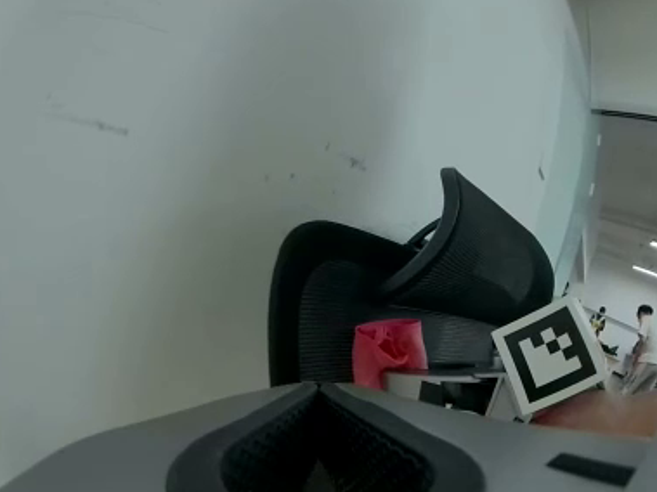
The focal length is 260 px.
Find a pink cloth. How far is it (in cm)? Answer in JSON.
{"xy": [385, 347], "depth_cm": 24.6}
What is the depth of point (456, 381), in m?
0.190
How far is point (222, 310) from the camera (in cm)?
27.5
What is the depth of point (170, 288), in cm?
24.3
